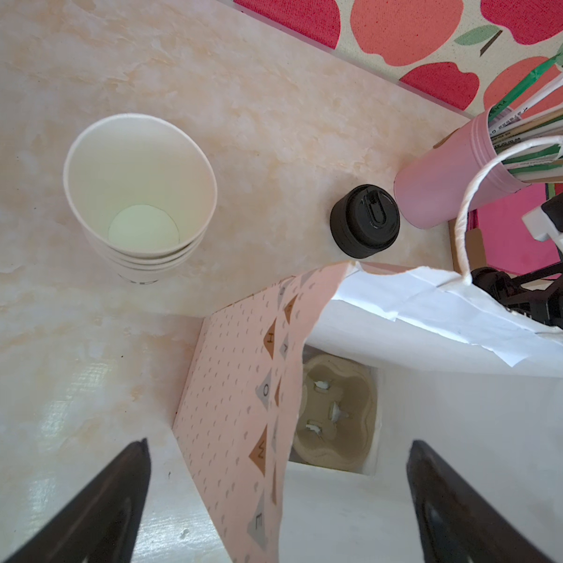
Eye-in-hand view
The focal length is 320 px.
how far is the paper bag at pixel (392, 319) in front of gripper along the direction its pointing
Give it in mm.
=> 72 millimetres
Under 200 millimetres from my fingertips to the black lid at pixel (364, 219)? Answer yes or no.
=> no
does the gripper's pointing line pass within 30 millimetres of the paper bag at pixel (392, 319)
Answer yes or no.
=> no
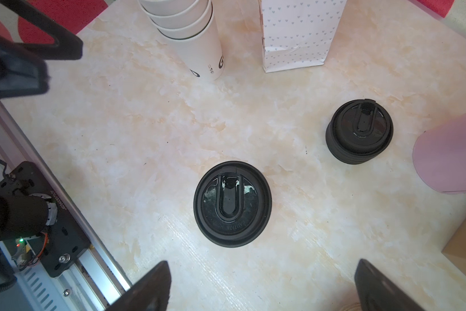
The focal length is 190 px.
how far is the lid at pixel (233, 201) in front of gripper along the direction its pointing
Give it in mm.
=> 100 millimetres
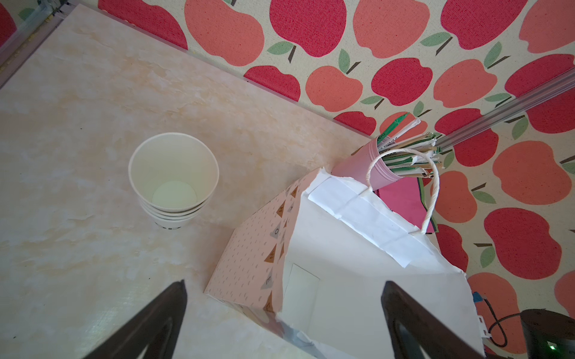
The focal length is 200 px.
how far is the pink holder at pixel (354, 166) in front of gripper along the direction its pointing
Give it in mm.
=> 393 millimetres
